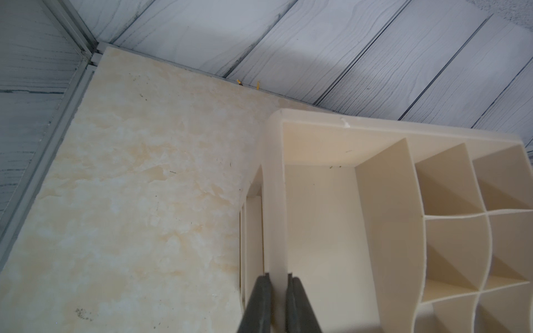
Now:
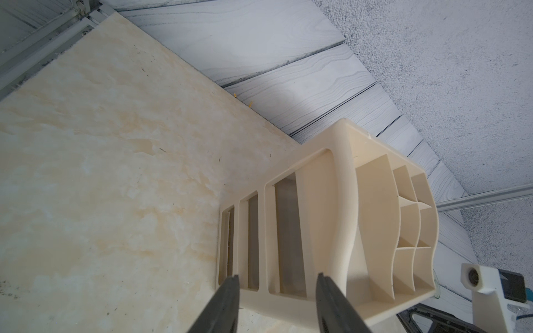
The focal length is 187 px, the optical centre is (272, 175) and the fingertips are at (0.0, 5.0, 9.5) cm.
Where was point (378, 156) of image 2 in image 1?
[390, 144]
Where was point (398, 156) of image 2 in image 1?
[432, 136]
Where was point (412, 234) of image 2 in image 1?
[473, 267]
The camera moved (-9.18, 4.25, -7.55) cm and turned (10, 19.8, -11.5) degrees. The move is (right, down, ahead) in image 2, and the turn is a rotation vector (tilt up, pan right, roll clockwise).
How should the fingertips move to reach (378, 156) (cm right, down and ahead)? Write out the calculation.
Same point in image 1: (390, 144)
Lens distortion: small
Corrected for the turn = (390, 144) rotated by (-10, -19.8, 11.5) degrees = (313, 194)
Parallax in x = 313 − 378 = -65 px
Pixels from centre = 313 − 272 = 41 px
Depth = (focal length × move right − pixels from centre × move ahead) ÷ parallax = (187 × (-9.18) − 41 × (-7.55)) ÷ (-65) = (-1716.66 − (-309.55)) ÷ (-65) = -1407.11 ÷ (-65) = 21.6 cm
Right of the camera = (x − centre x) × depth ÷ focal length = (378 − 272) × 21.6 ÷ 187 = 12.2 cm
Down from the camera = (y − centre y) × depth ÷ focal length = (156 − 175) × 21.6 ÷ 187 = -2.2 cm
Offset = (right, down, depth) − fingertips = (12.2, -2.2, 21.6) − (0.0, 5.0, 9.5) = (12.2, -7.2, 12.1) cm
Between the fingers? no
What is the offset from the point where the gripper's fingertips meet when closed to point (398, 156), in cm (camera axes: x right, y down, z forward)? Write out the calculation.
Same point in image 1: (432, 136)
Lens distortion: small
Corrected for the turn = (432, 136) rotated by (-10, -19.8, 11.5) degrees = (343, 194)
Parallax in x = 343 − 398 = -55 px
Pixels from centre = 343 − 272 = 71 px
Depth = (focal length × move right − pixels from centre × move ahead) ÷ parallax = (187 × (-9.18) − 71 × (-7.55)) ÷ (-55) = (-1716.66 − (-536.05)) ÷ (-55) = -1180.61 ÷ (-55) = 21.5 cm
Right of the camera = (x − centre x) × depth ÷ focal length = (398 − 272) × 21.5 ÷ 187 = 14.5 cm
Down from the camera = (y − centre y) × depth ÷ focal length = (156 − 175) × 21.5 ÷ 187 = -2.2 cm
Offset = (right, down, depth) − fingertips = (14.5, -2.2, 21.5) − (0.0, 5.0, 9.5) = (14.5, -7.2, 12.0) cm
Between the fingers? no
